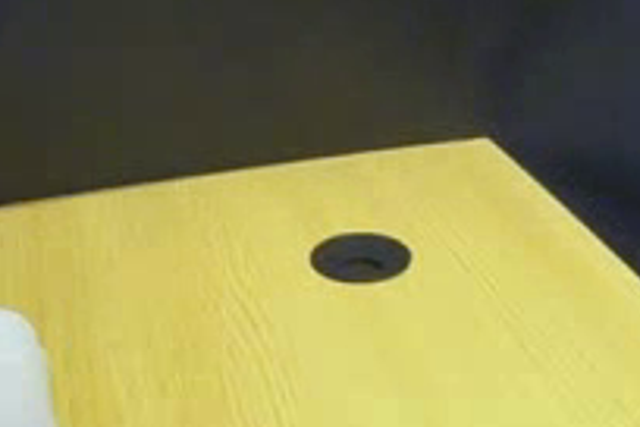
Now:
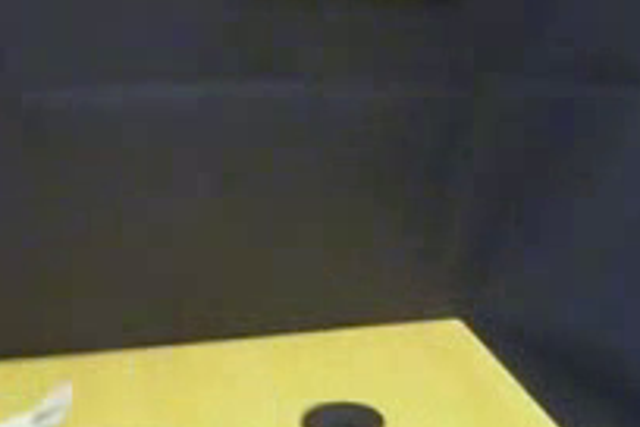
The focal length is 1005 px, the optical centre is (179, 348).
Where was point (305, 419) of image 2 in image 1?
[317, 255]
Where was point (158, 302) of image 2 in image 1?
[132, 137]
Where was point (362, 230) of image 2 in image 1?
[365, 42]
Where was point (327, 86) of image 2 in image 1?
out of view
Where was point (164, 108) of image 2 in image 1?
out of view
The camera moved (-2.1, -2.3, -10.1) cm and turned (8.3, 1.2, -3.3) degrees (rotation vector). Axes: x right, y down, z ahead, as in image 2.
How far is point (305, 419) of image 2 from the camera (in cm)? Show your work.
In image 1: (317, 255)
Lens distortion: too large to triangulate
Depth ≈ 64.6 cm
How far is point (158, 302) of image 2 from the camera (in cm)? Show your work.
In image 1: (132, 137)
Lens distortion: too large to triangulate
Depth ≈ 71.5 cm
